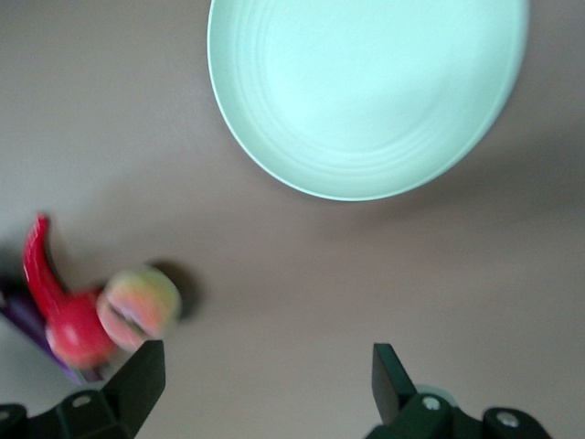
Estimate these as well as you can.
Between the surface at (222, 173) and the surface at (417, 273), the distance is 21.0 centimetres.
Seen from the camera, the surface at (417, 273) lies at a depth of 33.8 centimetres.
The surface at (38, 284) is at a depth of 40.9 centimetres.
